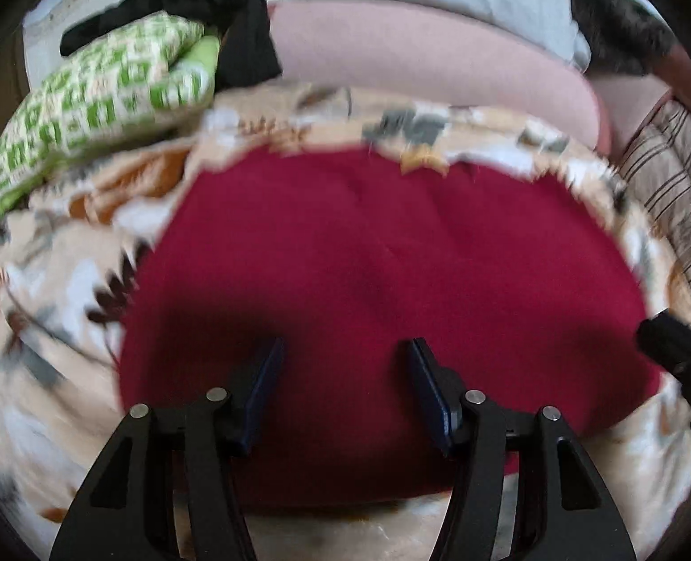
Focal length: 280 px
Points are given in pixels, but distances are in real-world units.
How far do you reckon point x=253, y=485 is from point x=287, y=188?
177 millimetres
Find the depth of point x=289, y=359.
114 millimetres
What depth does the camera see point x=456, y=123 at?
309 millimetres
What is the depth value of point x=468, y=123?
308 millimetres
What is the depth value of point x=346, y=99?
308 millimetres
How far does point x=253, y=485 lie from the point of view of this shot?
81 millimetres
